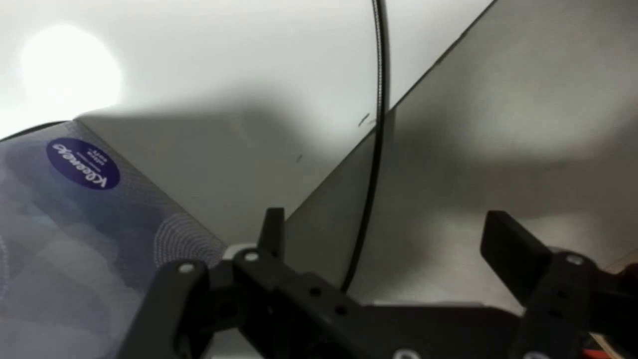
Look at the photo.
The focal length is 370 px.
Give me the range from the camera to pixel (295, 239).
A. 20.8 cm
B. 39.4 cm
A
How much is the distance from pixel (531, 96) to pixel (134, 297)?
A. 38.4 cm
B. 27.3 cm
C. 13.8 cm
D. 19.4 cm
D
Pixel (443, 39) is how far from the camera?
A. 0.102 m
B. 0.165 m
B
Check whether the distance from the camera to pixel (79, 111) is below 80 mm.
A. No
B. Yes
A
